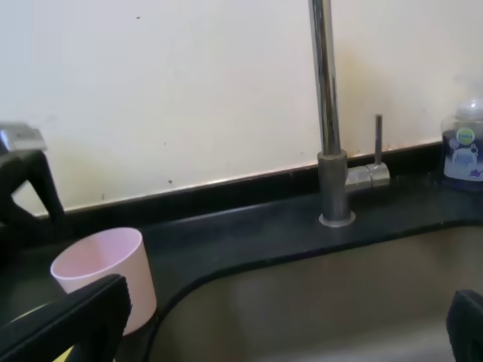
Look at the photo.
[request] You're trying to reach the chrome faucet. Move left or right?
[reply] right
[request] Ignoring left-right and up-down, how far ahead of the fingers along the gripper's axis is the chrome faucet?
[reply] roughly 0.301 metres
[request] Give the lateral move that would center the gripper on the soap bottle.
[reply] 0.246 metres to the right
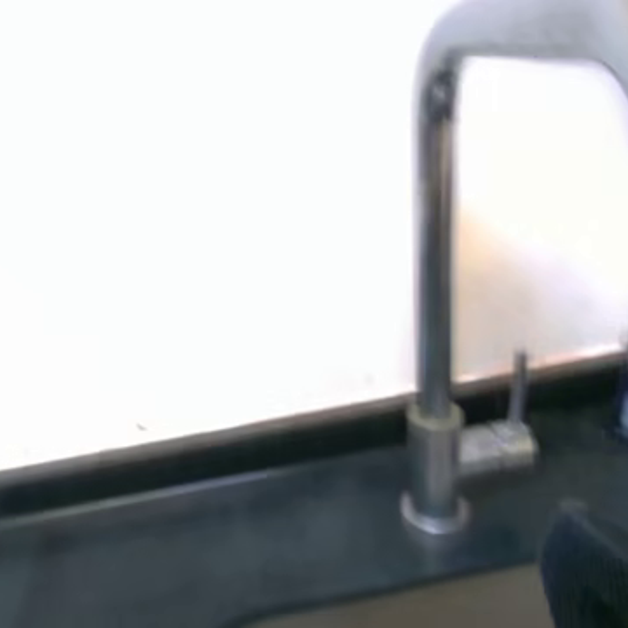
[request] You're trying to reach the sink basin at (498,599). Move left or right?
[reply] right
[request] Ignoring left-right and up-down, how far ahead of the fingers along the gripper's axis is the sink basin?
[reply] roughly 0.186 metres
